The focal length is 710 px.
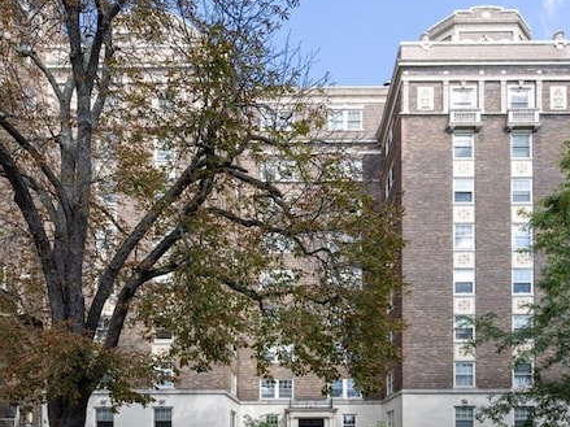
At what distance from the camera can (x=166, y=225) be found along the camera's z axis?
1758 cm

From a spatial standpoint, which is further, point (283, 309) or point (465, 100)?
point (465, 100)

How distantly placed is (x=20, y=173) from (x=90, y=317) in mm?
3687

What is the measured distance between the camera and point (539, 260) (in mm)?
34972

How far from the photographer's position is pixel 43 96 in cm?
2139

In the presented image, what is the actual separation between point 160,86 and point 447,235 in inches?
878

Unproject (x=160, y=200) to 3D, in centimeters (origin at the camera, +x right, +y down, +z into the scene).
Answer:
(-274, -28, 1568)

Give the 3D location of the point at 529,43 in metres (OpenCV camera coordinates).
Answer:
(12.38, -8.62, 36.24)

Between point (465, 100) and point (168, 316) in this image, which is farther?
point (465, 100)

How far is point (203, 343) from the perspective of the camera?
14784 millimetres

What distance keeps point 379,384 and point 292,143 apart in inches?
227

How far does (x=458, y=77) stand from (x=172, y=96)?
2444 cm

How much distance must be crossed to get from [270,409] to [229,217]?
27650 millimetres

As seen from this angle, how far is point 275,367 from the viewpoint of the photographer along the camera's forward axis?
40.9 metres

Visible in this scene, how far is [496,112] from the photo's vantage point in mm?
36084

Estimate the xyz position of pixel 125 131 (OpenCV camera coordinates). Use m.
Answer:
(-4.41, -2.26, 19.79)

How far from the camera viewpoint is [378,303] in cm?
1481

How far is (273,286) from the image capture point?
51.7 feet

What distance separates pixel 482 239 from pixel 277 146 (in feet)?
79.0

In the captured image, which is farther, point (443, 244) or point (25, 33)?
point (443, 244)

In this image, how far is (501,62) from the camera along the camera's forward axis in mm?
36012
